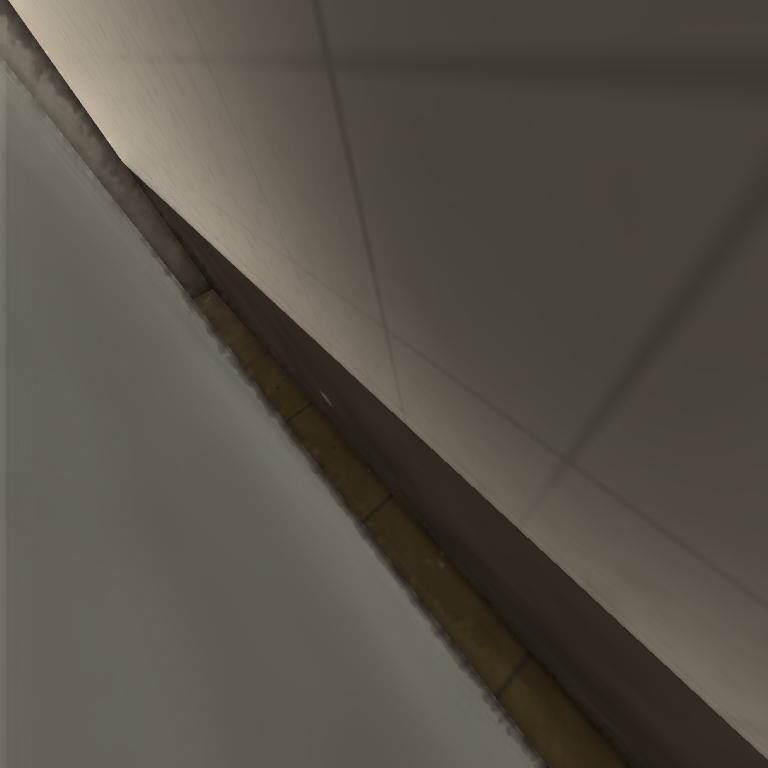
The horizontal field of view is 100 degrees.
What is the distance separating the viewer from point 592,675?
0.528 m

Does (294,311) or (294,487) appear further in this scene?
(294,311)

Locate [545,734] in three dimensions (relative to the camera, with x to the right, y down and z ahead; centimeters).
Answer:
(40.8, 88.6, 81.2)

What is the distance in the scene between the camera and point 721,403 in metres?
0.123

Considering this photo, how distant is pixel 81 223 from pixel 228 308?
2.206m

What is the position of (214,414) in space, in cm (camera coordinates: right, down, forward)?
(-6.6, 1.2, 12.4)

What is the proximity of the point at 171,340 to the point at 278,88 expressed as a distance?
198mm

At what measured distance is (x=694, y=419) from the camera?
135 millimetres

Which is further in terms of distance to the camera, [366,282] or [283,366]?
[283,366]

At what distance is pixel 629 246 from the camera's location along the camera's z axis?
0.379 ft

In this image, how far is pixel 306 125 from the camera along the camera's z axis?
0.733ft

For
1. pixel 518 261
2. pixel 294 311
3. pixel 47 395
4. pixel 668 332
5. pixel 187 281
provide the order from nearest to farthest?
1. pixel 47 395
2. pixel 668 332
3. pixel 518 261
4. pixel 294 311
5. pixel 187 281

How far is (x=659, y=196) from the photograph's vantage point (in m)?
0.101

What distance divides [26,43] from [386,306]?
2220mm

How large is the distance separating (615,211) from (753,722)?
390 millimetres

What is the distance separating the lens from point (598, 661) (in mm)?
454

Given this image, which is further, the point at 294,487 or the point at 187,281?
the point at 187,281

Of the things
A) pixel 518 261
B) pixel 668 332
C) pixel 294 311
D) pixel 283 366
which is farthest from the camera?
pixel 283 366

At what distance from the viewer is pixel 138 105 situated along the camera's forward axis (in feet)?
1.943

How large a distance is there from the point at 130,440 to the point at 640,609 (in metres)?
0.382

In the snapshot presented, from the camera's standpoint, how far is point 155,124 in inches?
22.76

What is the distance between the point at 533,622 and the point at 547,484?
56.4cm

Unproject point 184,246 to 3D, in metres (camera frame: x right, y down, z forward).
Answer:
(-1.176, -0.811, 1.893)
